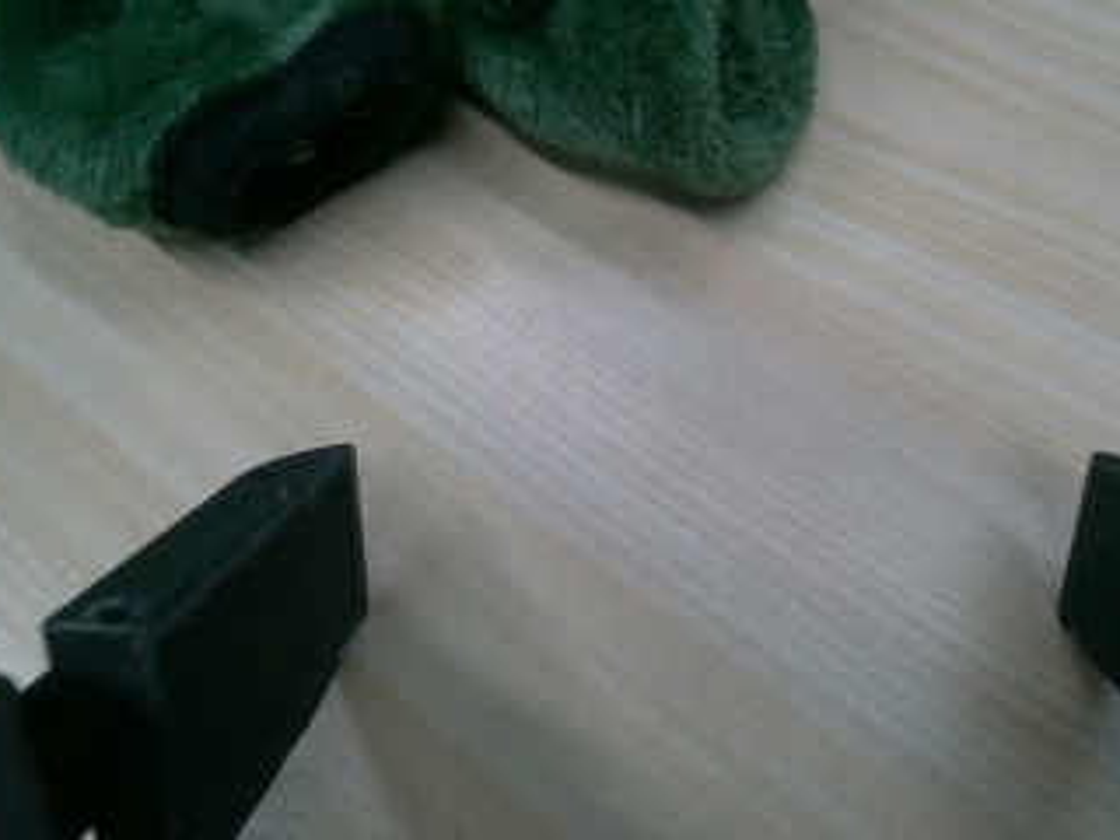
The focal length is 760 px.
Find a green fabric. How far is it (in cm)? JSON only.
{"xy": [656, 85], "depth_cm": 11.4}
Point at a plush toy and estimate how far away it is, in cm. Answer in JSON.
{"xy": [197, 113], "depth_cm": 10.7}
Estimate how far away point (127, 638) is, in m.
0.050
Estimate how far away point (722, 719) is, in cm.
9.3
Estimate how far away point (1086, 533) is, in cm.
8.0
